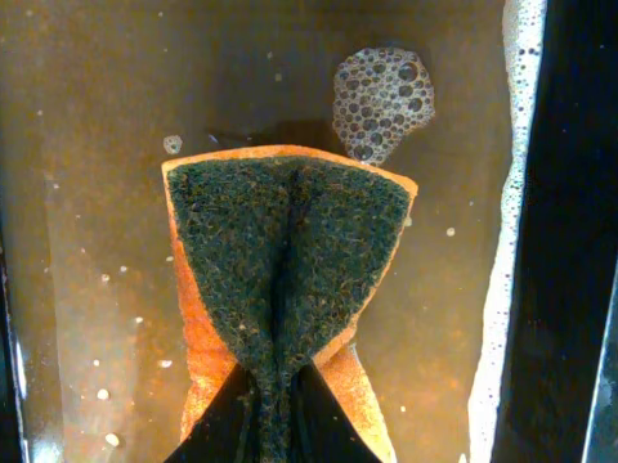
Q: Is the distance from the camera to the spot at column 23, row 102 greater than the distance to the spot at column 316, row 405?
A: Yes
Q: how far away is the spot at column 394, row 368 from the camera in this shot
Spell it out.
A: One hundred forty-eight millimetres
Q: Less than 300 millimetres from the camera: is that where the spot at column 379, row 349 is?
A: Yes
